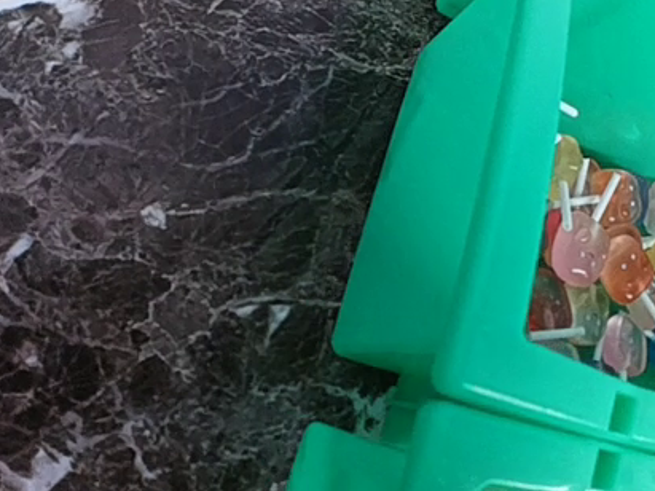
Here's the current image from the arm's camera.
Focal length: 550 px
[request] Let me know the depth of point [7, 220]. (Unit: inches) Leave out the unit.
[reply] 5
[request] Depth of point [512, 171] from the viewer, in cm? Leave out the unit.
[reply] 8
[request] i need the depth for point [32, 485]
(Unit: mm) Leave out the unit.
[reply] 114
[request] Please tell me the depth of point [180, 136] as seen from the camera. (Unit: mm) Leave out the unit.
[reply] 143
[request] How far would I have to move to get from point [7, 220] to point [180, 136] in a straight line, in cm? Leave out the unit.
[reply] 5
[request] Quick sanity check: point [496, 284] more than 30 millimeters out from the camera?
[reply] yes
